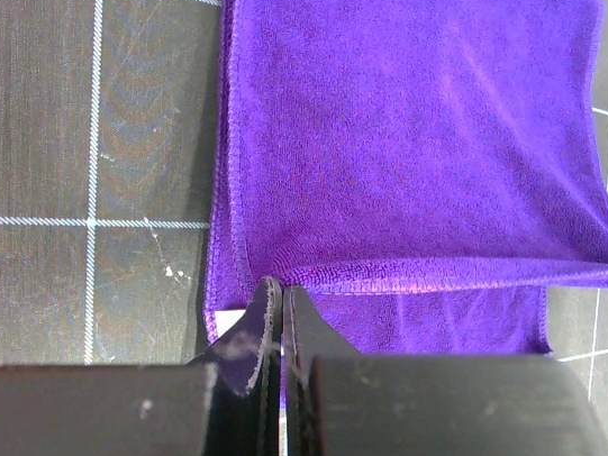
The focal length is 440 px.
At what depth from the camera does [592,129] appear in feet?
1.183

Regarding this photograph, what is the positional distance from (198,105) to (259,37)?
0.049 meters

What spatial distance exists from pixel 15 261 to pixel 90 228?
3.2 centimetres

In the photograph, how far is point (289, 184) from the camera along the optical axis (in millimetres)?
233

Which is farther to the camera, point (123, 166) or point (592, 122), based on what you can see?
point (592, 122)

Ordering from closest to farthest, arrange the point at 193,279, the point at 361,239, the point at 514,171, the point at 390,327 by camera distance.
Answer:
the point at 193,279, the point at 361,239, the point at 390,327, the point at 514,171

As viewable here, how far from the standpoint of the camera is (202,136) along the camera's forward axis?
213mm

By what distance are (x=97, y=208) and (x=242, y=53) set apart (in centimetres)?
10.2

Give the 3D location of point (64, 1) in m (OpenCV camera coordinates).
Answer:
(-0.099, -0.094, 0.181)

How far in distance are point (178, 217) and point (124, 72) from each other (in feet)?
0.225

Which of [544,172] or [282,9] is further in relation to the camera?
[544,172]

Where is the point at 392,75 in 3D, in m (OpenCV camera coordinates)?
(0.052, -0.090, 0.263)

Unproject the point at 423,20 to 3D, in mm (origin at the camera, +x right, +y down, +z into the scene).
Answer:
(73, -127, 273)

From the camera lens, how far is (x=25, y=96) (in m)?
0.175

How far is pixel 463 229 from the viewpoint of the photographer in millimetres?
288

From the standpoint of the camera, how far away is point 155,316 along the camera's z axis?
20.5 centimetres

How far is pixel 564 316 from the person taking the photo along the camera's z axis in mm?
378

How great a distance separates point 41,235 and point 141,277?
45 mm

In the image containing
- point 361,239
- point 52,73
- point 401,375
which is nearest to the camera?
point 401,375

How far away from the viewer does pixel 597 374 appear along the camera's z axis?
16.21 inches

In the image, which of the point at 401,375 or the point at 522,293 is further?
the point at 522,293

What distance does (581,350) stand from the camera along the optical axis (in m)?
0.395
